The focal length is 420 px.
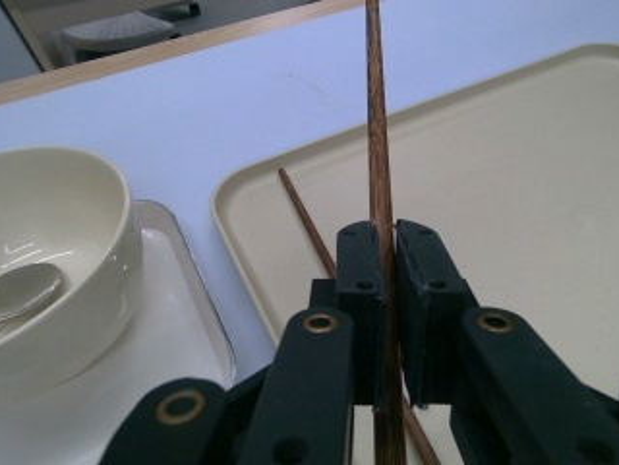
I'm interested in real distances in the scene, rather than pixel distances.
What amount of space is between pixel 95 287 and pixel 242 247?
0.312ft

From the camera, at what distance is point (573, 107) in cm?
31.0

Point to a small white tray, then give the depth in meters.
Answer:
(176, 320), 0.217 meters

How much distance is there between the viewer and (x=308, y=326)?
7.1cm

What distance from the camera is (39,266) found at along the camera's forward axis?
0.738 ft

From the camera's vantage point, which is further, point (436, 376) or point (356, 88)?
point (356, 88)

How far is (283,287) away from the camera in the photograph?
0.224 m

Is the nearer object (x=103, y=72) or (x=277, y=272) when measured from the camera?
(x=277, y=272)

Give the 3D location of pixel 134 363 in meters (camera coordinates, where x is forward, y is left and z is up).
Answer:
(0.203, 0.082, -0.062)

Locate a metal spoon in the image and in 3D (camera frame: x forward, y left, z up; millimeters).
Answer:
(18,291), at (212, 139, -28)

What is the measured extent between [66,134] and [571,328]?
1.219 ft

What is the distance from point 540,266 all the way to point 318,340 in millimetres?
196

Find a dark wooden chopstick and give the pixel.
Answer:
[376,117]

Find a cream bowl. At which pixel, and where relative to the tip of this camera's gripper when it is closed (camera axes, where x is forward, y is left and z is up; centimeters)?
(37, 212), offset (11.2, 15.6, 1.8)

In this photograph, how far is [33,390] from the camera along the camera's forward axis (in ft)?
0.563

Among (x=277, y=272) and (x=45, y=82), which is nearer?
(x=277, y=272)

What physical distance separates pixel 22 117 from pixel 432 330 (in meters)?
0.406

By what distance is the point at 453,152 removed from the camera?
0.938 ft

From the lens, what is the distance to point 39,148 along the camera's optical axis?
0.212 meters

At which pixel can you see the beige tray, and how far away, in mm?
(587, 194), 248 mm

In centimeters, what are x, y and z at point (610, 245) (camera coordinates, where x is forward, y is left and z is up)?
(22.2, -16.9, -0.7)

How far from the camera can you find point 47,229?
0.229 meters
